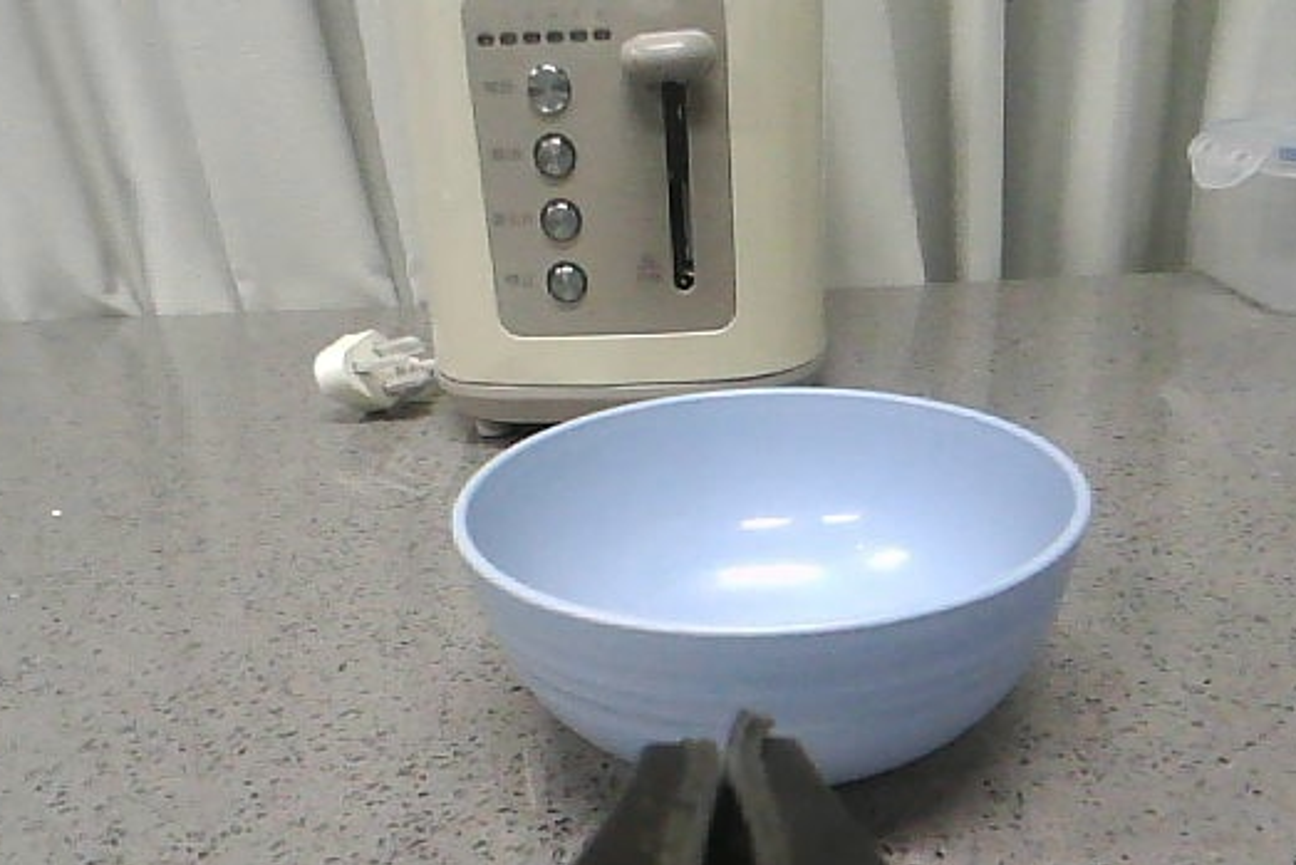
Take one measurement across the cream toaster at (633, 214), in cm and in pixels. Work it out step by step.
Real size ≈ 14.1 cm
Opposite edges: (416, 217), (820, 213)
Size in the image = √((820 - 416)² + (217 - 213)²) = 404 px
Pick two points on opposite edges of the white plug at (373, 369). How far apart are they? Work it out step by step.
Real size ≈ 3.4 cm
Opposite edges: (365, 330), (382, 412)
Size in the image = √((382 - 365)² + (412 - 330)²) = 84 px
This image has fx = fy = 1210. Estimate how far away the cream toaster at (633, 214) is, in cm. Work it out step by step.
Depth = focal length × real size / size in the image = 1210 × 14.1 / 404 = 42.2 cm
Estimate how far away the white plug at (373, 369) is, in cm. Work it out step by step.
Depth = focal length × real size / size in the image = 1210 × 3.4 / 84 = 49.0 cm
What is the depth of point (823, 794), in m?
0.107
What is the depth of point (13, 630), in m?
0.339
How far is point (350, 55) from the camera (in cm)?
62.9
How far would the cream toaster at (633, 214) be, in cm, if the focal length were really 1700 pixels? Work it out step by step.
Depth = focal length × real size / size in the image = 1700 × 14.1 / 404 = 59.3 cm
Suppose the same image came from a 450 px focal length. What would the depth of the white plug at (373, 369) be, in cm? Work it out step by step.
Depth = focal length × real size / size in the image = 450 × 3.4 / 84 = 18.2 cm
